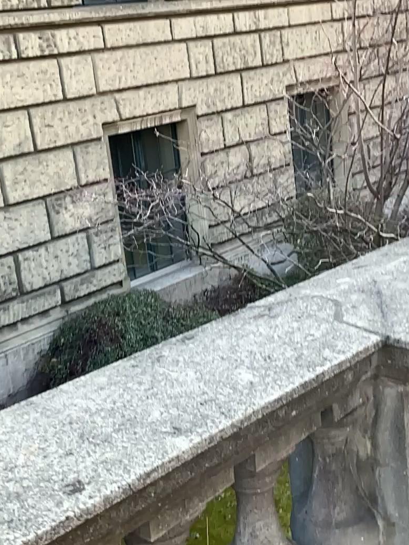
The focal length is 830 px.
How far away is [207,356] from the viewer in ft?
4.80

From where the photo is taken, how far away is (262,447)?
1526 mm

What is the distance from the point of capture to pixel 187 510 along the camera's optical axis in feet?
4.62

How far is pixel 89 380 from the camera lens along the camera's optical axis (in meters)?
1.44

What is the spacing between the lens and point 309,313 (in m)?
1.64

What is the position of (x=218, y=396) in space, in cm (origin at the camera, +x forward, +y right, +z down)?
(133, 2, 19)

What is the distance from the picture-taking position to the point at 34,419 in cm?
130

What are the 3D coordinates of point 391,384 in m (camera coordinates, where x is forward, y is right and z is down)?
(1.71, 0.38, 0.23)

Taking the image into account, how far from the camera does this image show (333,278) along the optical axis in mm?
1856

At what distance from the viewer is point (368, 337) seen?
152 cm

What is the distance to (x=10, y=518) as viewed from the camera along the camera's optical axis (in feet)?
3.40

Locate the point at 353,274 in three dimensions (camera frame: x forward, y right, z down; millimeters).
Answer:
(1869, 333, 4)
